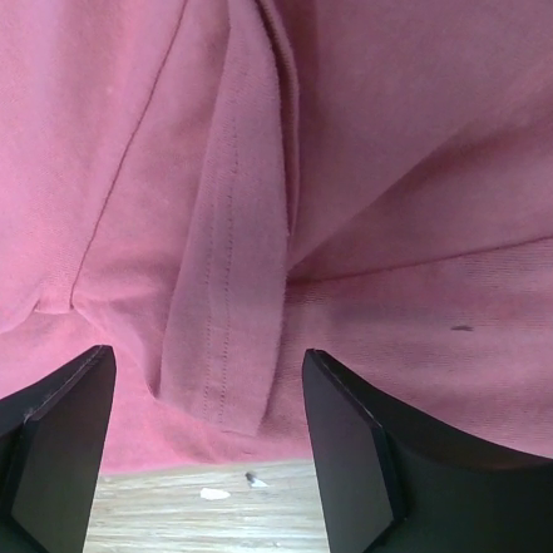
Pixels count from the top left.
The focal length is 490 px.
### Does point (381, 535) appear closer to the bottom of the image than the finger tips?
yes

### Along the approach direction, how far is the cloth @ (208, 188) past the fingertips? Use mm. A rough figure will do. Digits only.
34

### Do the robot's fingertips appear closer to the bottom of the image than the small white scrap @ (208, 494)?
no

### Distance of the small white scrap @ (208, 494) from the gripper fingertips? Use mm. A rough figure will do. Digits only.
113

